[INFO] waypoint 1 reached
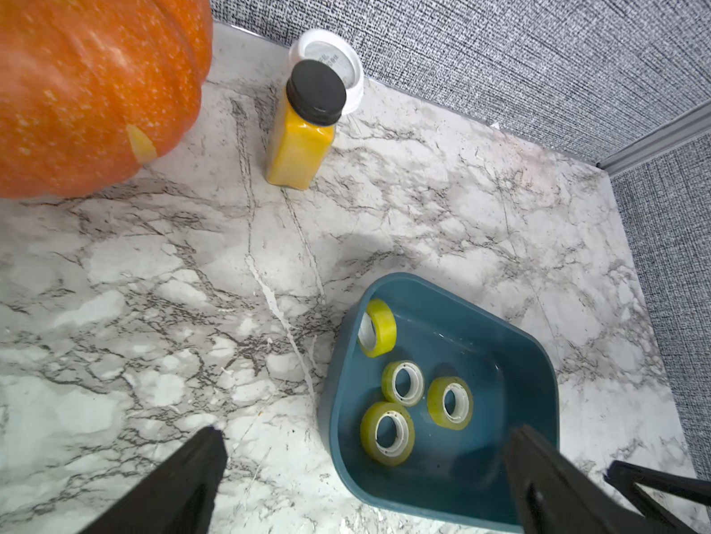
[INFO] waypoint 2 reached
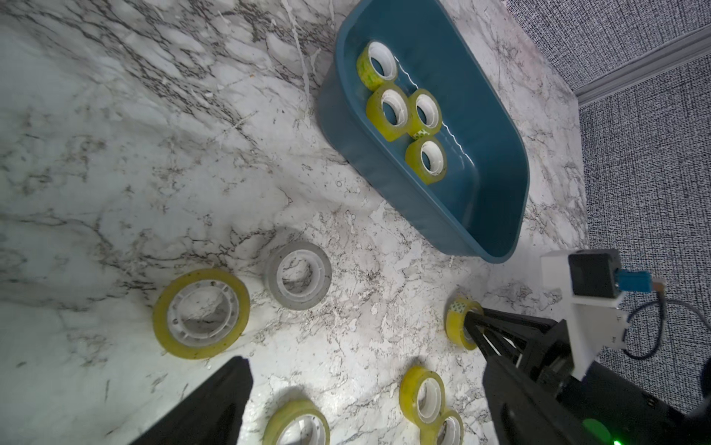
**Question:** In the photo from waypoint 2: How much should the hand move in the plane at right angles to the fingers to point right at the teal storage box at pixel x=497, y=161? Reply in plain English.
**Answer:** Roughly 0.161 m right and 0.018 m up.

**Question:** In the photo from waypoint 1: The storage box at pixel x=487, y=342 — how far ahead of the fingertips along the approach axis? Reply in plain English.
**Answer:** 0.206 m.

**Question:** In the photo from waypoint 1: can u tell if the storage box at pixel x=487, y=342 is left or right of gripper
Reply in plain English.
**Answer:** Right, I think.

